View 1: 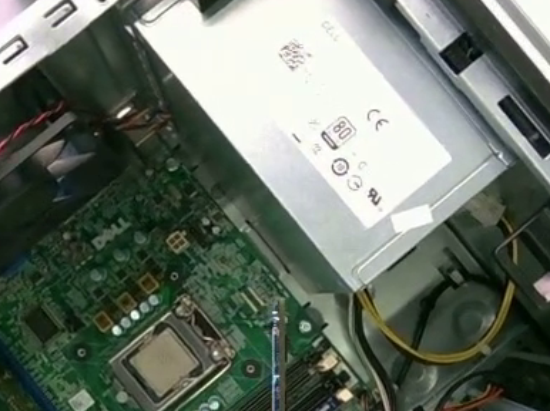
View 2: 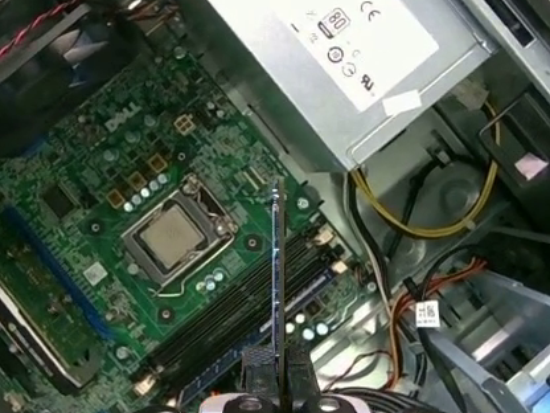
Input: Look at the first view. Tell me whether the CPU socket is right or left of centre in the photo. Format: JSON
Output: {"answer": "left"}
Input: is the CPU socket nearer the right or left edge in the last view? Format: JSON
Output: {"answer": "left"}
